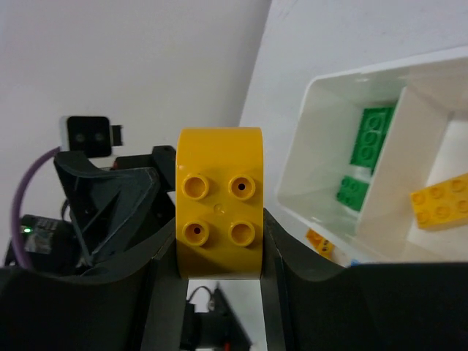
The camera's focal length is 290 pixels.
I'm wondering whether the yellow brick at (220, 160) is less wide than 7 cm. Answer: yes
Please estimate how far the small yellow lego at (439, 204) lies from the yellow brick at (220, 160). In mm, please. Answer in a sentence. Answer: A string stretched from the small yellow lego at (439, 204) to the yellow brick at (220, 160) would measure 205 mm.
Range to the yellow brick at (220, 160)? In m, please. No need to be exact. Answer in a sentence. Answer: The distance from the camera to the yellow brick at (220, 160) is 0.10 m.
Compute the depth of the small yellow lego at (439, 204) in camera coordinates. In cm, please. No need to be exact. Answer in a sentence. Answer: The estimated depth of the small yellow lego at (439, 204) from the camera is 22 cm.
